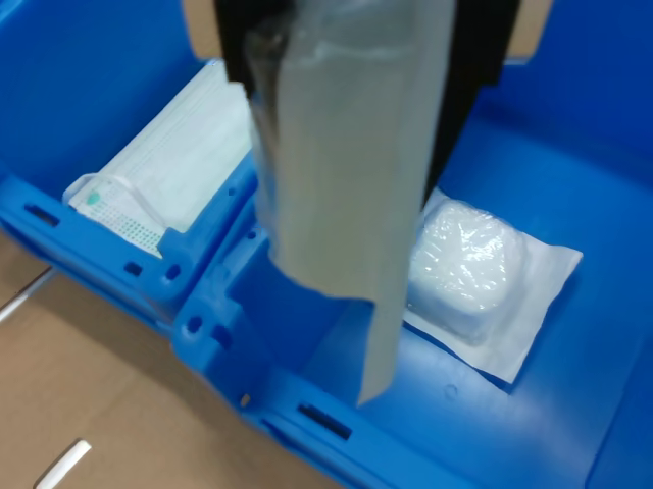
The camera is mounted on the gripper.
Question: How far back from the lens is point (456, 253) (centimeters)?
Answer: That's 27.3 cm.

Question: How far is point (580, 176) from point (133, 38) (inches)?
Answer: Roughly 9.3 in.

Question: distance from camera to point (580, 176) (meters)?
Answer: Maybe 0.320 m.

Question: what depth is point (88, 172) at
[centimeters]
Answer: It's about 33.5 cm away.

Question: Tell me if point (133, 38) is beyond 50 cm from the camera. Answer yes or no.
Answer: No.

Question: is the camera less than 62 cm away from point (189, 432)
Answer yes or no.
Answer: Yes.

